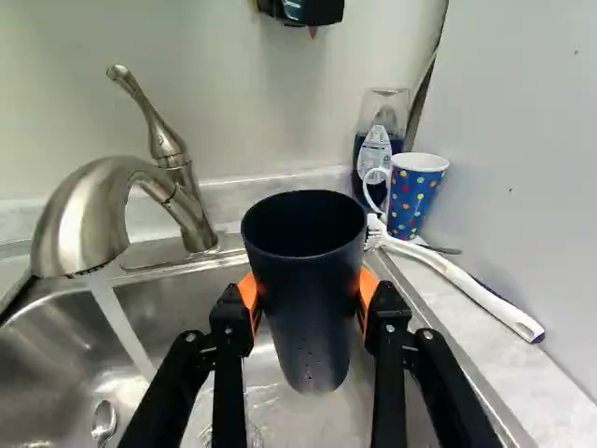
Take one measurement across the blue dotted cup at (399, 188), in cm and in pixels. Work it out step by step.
Physical size ~ 12.1 cm
Edge pixels: (366, 173), (430, 203)
Size in pixels = sqrt((430 - 366)**2 + (203 - 173)**2) = 71 px
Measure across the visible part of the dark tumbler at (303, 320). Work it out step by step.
Physical size ~ 14.9 cm
Edge pixels: (303, 190), (303, 391)
Size in pixels = 391 - 190 = 201 px
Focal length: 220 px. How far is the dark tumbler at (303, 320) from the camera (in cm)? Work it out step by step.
Distance = focal length * physical size / size in pixels = 220 * 14.9 / 201 = 16.3 cm
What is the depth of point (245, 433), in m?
0.080
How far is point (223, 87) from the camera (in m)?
0.359
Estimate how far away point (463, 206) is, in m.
0.343
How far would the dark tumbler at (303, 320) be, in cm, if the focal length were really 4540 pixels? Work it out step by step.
Distance = focal length * physical size / size in pixels = 4540 * 14.9 / 201 = 336.5 cm
